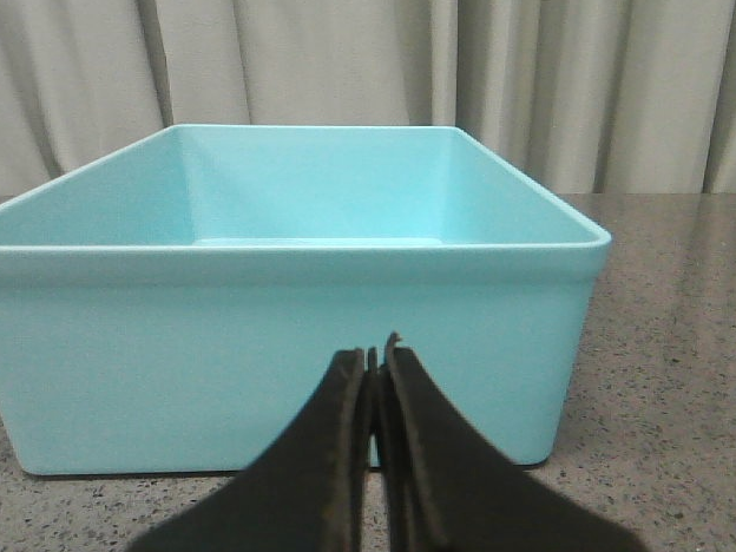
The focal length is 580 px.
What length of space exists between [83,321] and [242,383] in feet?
0.195

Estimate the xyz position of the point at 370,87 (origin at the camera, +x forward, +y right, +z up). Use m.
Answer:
(0.640, 0.003, 0.211)

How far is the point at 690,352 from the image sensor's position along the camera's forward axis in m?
0.338

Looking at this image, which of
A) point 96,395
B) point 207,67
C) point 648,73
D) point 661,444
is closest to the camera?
point 96,395

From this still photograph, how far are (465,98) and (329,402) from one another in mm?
652

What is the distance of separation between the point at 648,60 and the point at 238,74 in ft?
1.527

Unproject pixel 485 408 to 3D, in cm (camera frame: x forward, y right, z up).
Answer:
(23.0, 4.6, -5.2)

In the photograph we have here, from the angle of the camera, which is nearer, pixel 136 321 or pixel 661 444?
pixel 136 321

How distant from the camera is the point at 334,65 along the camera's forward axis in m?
0.632

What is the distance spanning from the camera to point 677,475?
242 mm

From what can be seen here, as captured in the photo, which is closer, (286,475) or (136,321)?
(286,475)

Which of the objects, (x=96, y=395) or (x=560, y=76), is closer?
(x=96, y=395)

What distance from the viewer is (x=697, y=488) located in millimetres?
235

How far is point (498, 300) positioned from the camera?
208mm

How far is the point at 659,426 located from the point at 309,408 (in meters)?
0.234

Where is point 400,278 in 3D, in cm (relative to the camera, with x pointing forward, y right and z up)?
(20.2, 1.1, -0.1)

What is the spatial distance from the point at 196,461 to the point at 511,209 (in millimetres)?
201

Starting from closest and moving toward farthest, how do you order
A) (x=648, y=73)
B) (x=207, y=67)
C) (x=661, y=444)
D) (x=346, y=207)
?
(x=661, y=444), (x=346, y=207), (x=207, y=67), (x=648, y=73)

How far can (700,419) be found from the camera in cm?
27.8

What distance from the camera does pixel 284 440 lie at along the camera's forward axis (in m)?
0.082

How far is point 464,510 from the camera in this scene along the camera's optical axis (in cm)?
6.3

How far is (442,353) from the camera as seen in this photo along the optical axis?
217mm
